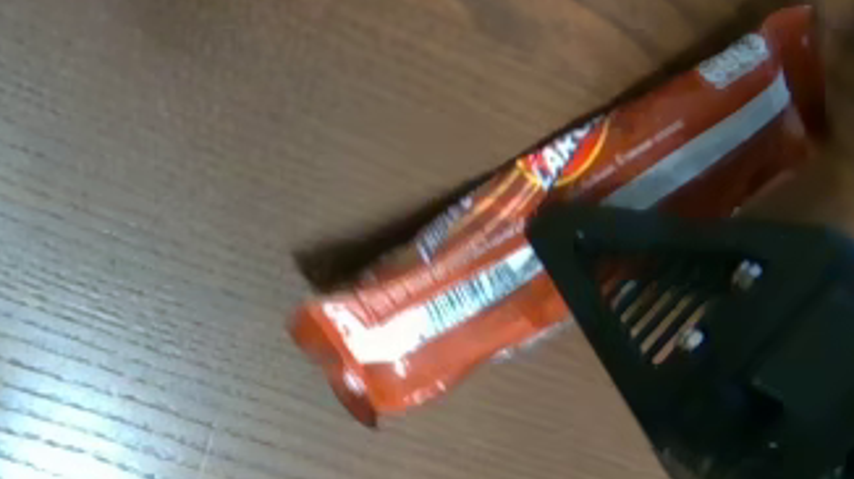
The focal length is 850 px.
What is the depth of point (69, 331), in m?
0.245
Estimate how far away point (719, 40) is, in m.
0.260
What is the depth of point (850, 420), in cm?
16.5
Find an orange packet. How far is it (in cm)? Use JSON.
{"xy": [679, 153], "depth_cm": 24.8}
